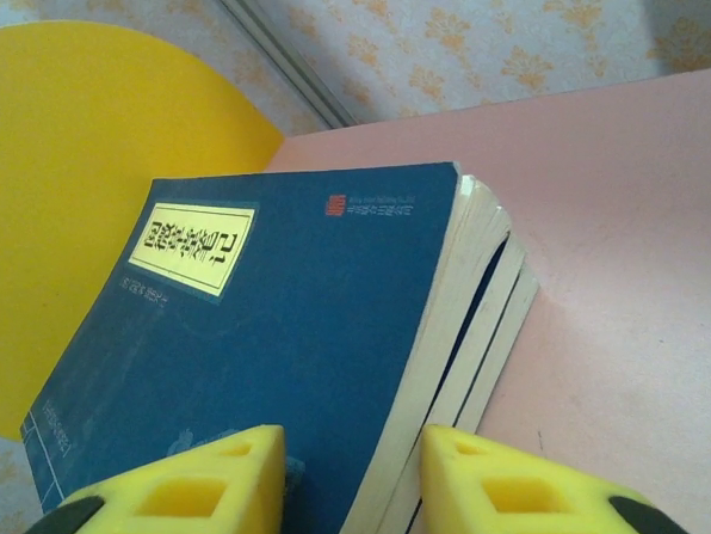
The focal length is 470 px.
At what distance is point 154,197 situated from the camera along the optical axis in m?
0.218

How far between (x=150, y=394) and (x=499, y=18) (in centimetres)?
45.2

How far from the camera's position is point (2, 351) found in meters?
0.196

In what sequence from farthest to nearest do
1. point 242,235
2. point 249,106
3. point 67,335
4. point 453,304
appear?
point 249,106
point 67,335
point 242,235
point 453,304

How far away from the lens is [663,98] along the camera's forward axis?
125 millimetres

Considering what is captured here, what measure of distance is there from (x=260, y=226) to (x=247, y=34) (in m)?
0.621

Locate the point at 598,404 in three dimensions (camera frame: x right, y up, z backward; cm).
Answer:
(4.9, -2.8, -9.3)

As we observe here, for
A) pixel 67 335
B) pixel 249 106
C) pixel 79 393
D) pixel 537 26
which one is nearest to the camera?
pixel 79 393

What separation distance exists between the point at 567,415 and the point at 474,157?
0.094 m

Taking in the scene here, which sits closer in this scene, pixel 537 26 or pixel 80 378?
pixel 80 378

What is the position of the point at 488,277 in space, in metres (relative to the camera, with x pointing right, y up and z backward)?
(0.029, -0.002, -0.102)

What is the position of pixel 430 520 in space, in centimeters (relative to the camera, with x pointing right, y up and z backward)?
(1.4, -4.7, -8.5)

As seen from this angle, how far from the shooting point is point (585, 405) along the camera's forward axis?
0.311ft

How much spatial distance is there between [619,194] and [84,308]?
21.9 cm

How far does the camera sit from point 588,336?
0.335ft

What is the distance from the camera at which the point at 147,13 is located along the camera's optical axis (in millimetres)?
585

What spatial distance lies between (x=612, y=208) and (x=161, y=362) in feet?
0.451

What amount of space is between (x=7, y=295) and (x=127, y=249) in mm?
50

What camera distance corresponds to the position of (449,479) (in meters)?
0.070

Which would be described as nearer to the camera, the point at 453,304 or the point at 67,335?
the point at 453,304

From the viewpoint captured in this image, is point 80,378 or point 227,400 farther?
point 80,378

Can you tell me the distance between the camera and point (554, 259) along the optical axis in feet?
0.390

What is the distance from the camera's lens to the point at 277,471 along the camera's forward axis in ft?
0.272
